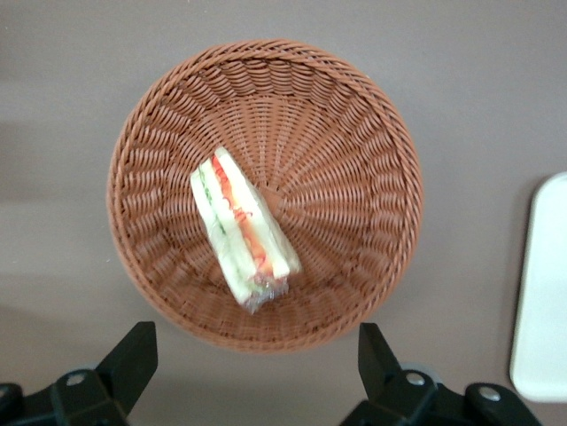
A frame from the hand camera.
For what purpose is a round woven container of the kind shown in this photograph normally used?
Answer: It is normally used for holding or serving items such as bread, fruit or other food.
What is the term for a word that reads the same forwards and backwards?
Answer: Such a word is called a palindrome.
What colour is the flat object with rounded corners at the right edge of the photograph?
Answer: The object is white.
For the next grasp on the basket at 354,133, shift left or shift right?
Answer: right
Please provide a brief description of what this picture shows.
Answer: The picture shows a wrapped sandwich lying in a round brown wicker basket on a grey surface, with two black gripper fingers at the bottom and part of a white object at the right.
